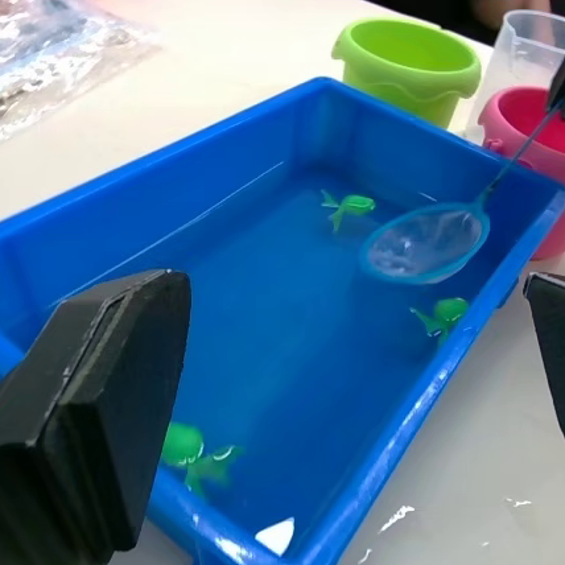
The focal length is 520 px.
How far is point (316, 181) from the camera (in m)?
0.39
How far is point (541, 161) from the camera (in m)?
0.33
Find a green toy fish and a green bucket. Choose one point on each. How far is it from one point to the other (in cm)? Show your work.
Green toy fish: at (353, 203), depth ≈ 37.8 cm
Green bucket: at (408, 78), depth ≈ 37.6 cm
Offset across the image ≈ 10.0 cm
Depth offset = 37.8 − 37.6 = 0.2 cm
Straight-line distance = √(offset across the image² + depth offset²) = √(10.0² + 0.2²) = 10.0 cm
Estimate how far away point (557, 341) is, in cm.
8.7
